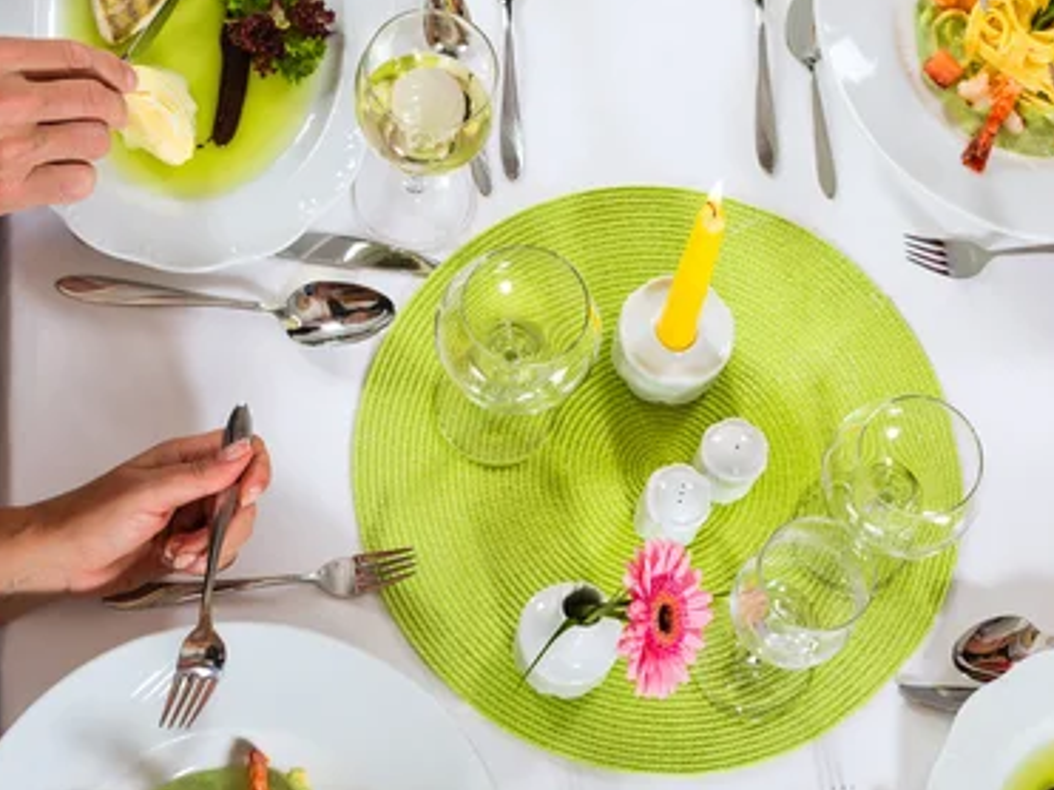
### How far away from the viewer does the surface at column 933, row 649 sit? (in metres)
The range from the camera to the surface at column 933, row 649 is 1.36 m.

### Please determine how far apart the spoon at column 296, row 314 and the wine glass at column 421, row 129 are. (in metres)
The Euclidean distance from the spoon at column 296, row 314 to the wine glass at column 421, row 129 measures 0.13 m.

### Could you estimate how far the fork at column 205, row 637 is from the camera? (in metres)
The fork at column 205, row 637 sits 1.24 m from the camera.

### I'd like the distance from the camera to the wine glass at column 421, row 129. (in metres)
From where the picture was taken, the wine glass at column 421, row 129 is about 1.32 m away.

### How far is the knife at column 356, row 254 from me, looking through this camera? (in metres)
Looking through the camera, the knife at column 356, row 254 is about 1.36 m away.

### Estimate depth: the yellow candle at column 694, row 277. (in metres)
The range from the camera to the yellow candle at column 694, row 277 is 1.25 m.

